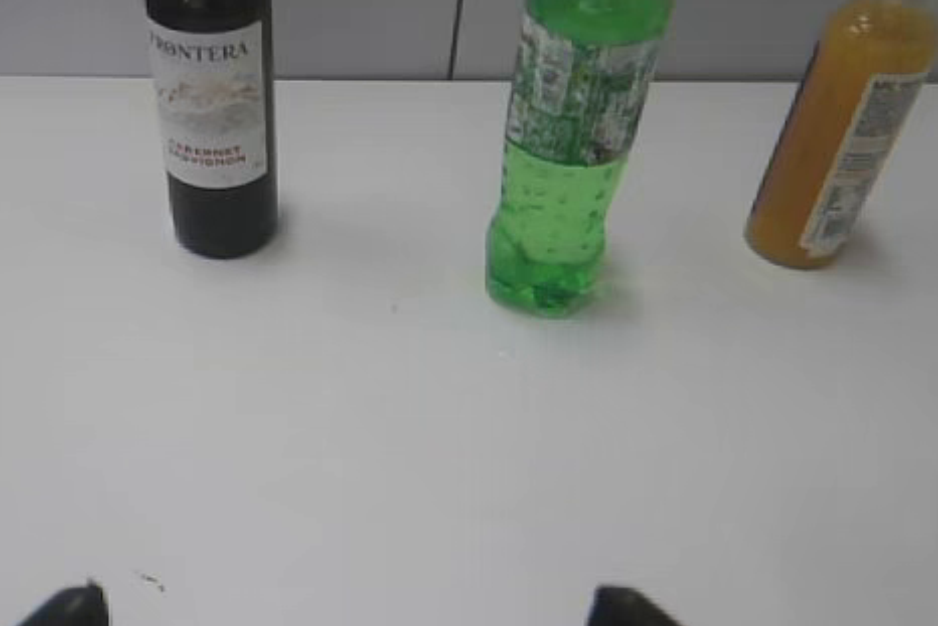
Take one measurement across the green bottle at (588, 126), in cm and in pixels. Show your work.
Physical span ≈ 5.6 cm
Endpoints: (509, 114), (635, 134)
Span in pixels = √((635 - 509)² + (134 - 114)²) = 128 px
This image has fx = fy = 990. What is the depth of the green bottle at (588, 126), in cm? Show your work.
Depth = focal length × physical span / span in pixels = 990 × 5.6 / 128 = 43.3 cm
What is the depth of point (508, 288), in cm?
51.6
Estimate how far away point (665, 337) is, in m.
0.509
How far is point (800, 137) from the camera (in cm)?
50.2
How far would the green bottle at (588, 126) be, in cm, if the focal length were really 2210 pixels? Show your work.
Depth = focal length × physical span / span in pixels = 2210 × 5.6 / 128 = 96.7 cm
